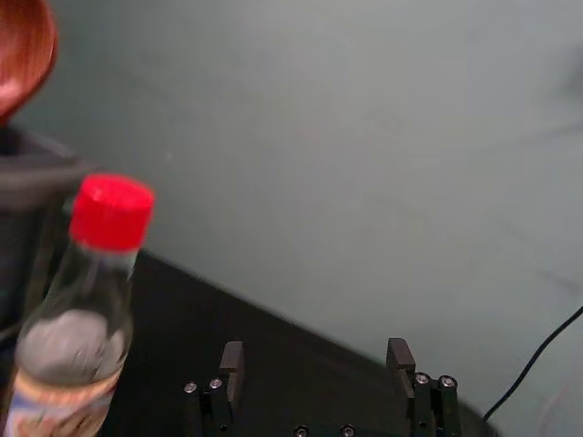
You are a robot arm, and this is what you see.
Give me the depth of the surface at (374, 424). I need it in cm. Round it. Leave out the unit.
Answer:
34
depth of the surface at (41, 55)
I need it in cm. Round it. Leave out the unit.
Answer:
18
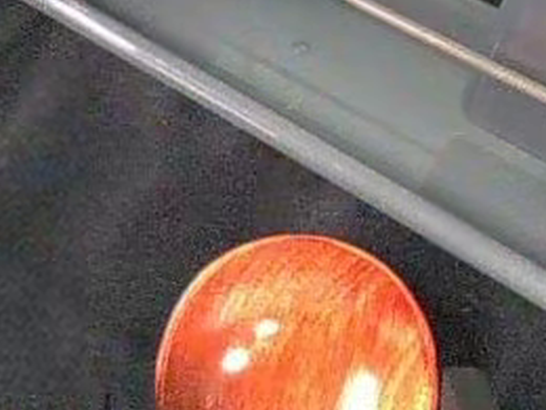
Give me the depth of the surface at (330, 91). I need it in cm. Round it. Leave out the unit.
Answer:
23
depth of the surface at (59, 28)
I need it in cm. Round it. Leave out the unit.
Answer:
24
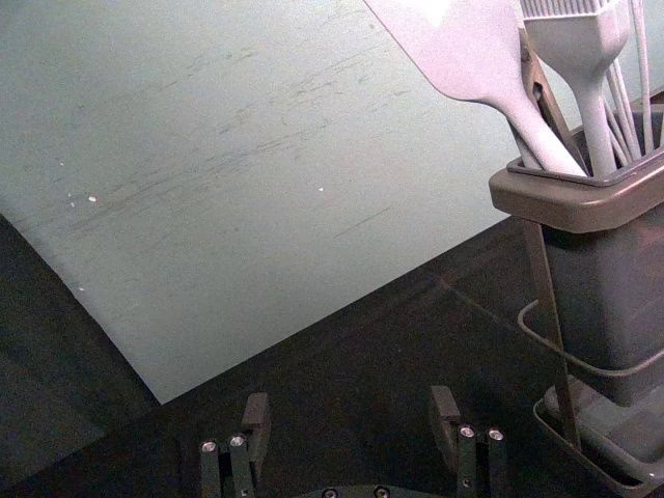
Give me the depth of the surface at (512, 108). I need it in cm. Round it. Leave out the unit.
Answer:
16
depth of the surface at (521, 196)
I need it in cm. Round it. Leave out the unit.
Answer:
16
